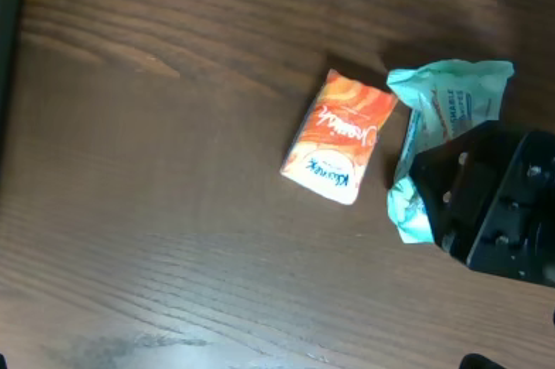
[request] Edge to edge, how wide is the orange packet at 327,160? No need to be exact.
[reply] 5 cm.
[request] How long is the orange packet at 327,160 at its longest point? No need to be exact.
[reply] 7 cm.
